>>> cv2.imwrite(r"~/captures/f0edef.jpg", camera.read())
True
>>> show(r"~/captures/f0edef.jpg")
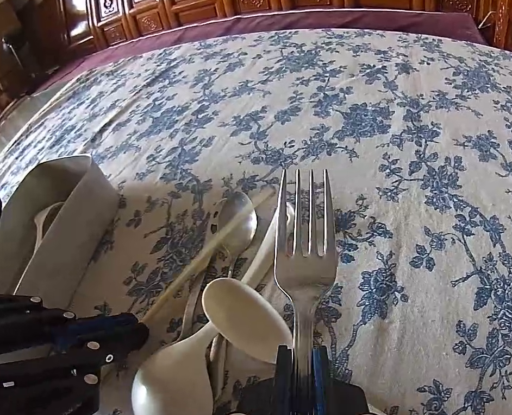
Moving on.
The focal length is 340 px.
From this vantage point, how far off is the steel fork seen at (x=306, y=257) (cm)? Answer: ~14 centimeters
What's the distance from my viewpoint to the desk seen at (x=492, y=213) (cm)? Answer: ~20 centimeters
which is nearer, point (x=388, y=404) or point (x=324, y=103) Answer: point (x=388, y=404)
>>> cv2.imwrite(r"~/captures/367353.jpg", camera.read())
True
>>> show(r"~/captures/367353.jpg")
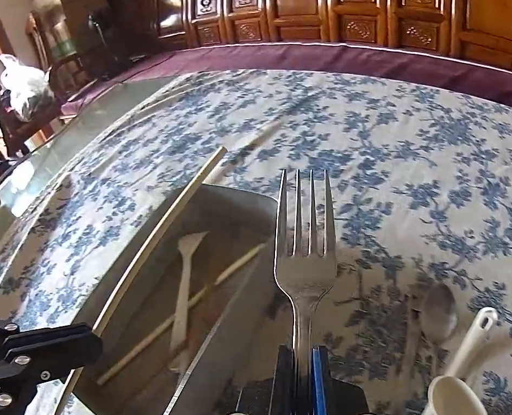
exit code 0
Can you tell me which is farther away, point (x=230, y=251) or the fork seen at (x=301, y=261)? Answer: point (x=230, y=251)
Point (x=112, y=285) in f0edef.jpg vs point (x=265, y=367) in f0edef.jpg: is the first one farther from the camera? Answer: yes
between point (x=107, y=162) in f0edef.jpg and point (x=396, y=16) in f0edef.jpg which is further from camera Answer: point (x=396, y=16) in f0edef.jpg
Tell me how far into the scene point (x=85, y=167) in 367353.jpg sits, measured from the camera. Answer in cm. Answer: ~54 centimeters
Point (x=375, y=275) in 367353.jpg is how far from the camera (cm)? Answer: ~25 centimeters
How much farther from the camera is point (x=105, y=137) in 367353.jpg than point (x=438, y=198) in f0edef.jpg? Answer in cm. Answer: 39 centimeters
